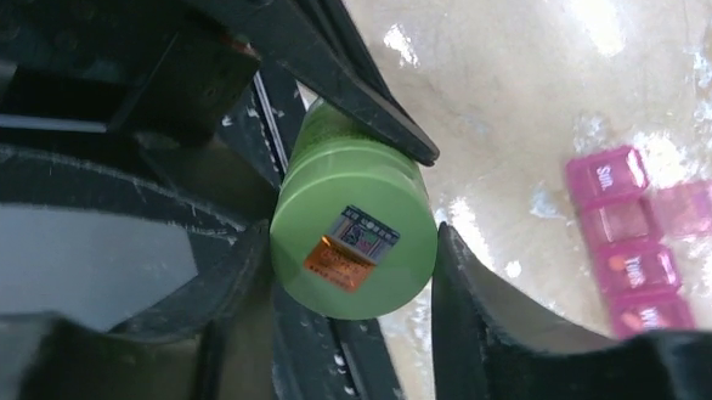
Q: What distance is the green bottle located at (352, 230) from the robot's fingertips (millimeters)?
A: 17 millimeters.
